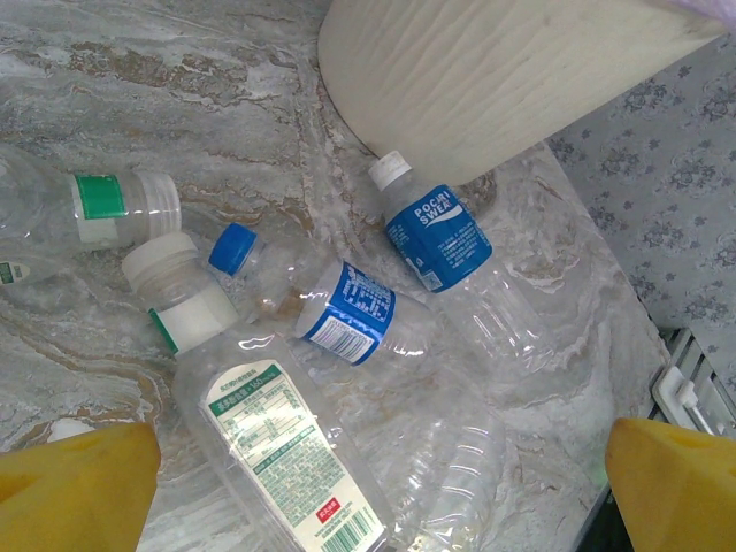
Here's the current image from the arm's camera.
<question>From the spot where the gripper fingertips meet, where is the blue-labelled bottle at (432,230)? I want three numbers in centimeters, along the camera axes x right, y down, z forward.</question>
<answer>(4.3, -7.0, 24.8)</answer>
